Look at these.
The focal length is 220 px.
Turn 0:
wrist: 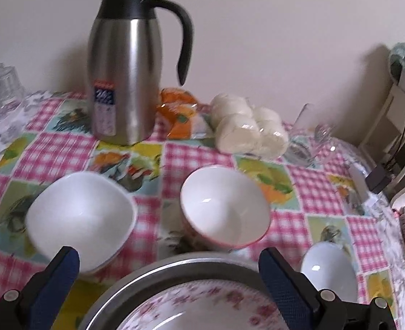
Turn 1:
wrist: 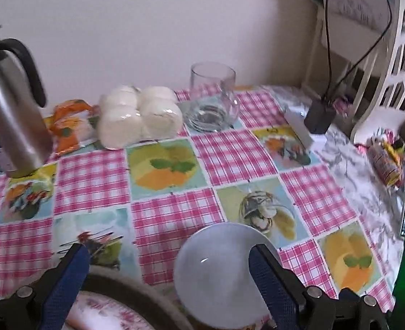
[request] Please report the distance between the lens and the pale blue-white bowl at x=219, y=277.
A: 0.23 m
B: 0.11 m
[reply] A: 0.23 m
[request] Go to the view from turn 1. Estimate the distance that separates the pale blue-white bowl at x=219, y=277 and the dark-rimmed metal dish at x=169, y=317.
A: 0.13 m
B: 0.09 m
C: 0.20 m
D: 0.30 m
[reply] B: 0.09 m
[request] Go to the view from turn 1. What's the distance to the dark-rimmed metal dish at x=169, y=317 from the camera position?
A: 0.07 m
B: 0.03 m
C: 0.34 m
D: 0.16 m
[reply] D: 0.16 m
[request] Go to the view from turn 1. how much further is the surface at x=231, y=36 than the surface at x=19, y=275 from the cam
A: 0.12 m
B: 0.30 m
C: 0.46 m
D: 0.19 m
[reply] B: 0.30 m
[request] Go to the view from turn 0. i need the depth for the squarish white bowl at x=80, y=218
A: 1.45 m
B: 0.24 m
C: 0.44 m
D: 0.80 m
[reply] B: 0.24 m
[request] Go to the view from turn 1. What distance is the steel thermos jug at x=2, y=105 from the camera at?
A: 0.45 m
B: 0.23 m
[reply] B: 0.23 m
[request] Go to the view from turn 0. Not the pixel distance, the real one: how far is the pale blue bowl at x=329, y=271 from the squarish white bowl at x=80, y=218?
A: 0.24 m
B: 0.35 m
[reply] B: 0.35 m
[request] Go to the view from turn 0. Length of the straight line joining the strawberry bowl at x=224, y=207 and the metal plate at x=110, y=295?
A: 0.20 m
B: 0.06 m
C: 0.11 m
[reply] A: 0.20 m
